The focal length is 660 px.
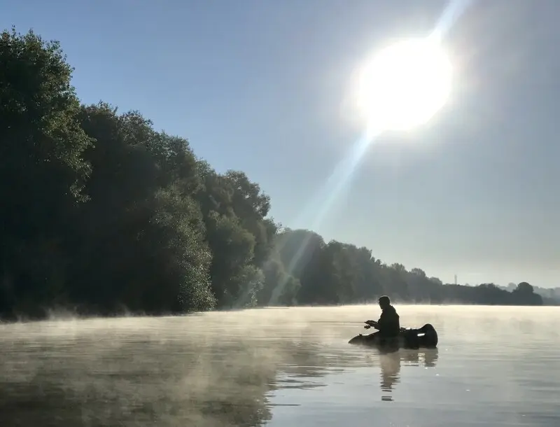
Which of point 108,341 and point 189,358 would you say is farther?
point 108,341

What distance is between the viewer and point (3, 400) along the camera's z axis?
11.7 metres

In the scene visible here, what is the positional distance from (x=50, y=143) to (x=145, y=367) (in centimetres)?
3213

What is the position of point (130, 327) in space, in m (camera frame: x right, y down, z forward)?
(-9.05, 6.89, 40.22)

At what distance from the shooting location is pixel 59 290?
50.9m

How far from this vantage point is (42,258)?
47.7 m

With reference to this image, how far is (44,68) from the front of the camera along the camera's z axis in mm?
46062

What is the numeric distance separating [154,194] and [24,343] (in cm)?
3747

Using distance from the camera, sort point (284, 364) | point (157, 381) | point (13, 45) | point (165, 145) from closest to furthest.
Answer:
1. point (157, 381)
2. point (284, 364)
3. point (13, 45)
4. point (165, 145)

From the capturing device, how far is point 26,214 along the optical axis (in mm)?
46938

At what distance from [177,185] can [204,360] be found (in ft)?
187

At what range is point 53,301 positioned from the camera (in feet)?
166

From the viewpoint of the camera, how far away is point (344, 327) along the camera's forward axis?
4325 centimetres

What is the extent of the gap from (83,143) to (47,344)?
83.5 ft

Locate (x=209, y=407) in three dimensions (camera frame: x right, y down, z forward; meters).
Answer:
(-1.18, 3.25, 11.16)

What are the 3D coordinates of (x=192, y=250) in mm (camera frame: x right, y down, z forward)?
(-8673, 3657, 66125)

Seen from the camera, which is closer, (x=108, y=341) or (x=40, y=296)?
(x=108, y=341)

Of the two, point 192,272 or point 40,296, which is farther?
point 192,272

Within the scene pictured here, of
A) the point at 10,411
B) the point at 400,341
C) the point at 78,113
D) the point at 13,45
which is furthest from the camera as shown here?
the point at 78,113

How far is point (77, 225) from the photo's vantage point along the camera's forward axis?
5500cm

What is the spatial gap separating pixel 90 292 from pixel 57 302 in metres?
7.06

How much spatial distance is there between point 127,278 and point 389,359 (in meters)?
43.3

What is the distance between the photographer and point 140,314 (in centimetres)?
6225
